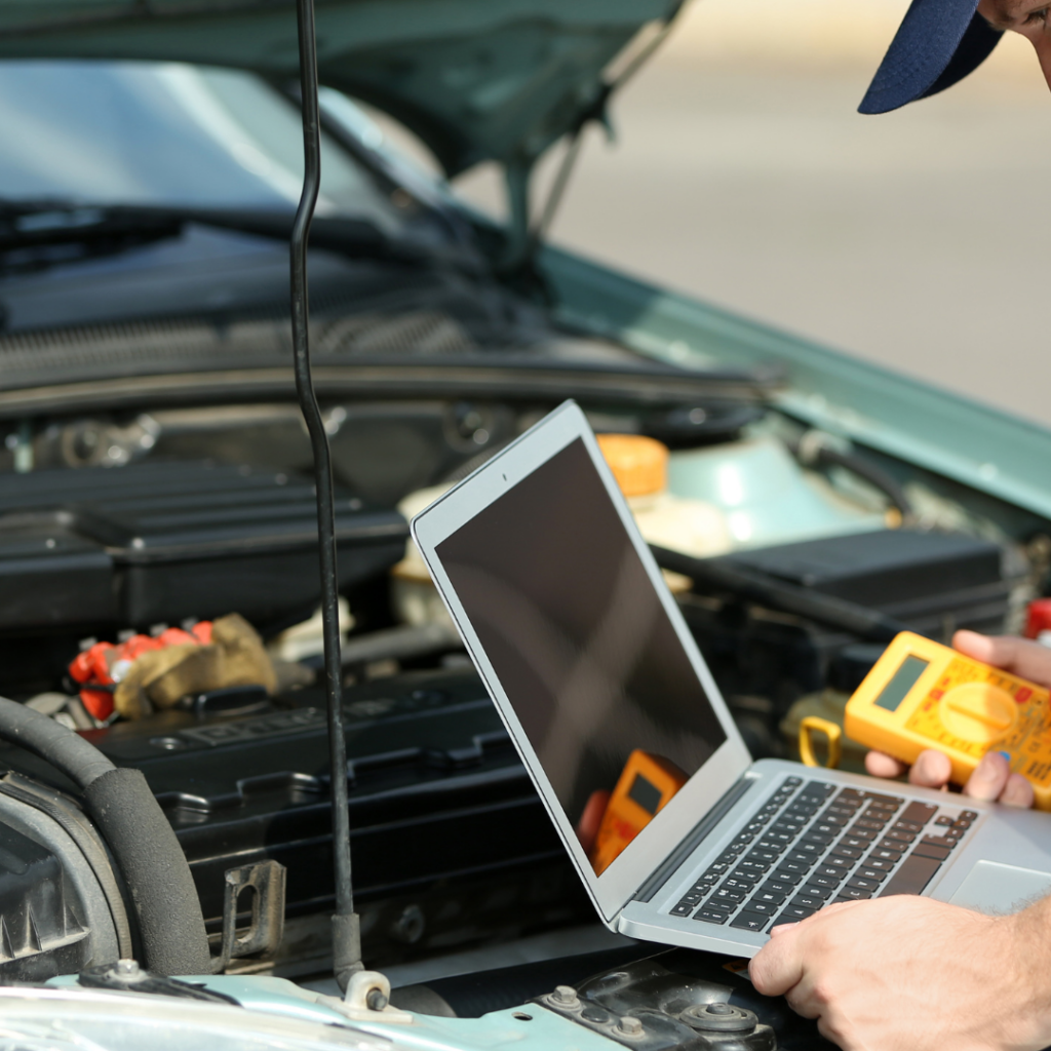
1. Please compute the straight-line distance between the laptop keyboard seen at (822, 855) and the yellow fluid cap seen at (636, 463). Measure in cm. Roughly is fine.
It's about 49 centimetres.
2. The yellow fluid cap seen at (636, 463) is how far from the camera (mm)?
1484 millimetres or so.
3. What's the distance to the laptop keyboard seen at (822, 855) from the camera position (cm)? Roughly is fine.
It's 106 centimetres away.
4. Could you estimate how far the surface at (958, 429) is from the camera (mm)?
1716 millimetres.
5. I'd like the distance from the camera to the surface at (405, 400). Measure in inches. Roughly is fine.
Roughly 61 inches from the viewpoint.
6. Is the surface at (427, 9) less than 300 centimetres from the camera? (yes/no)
Yes.
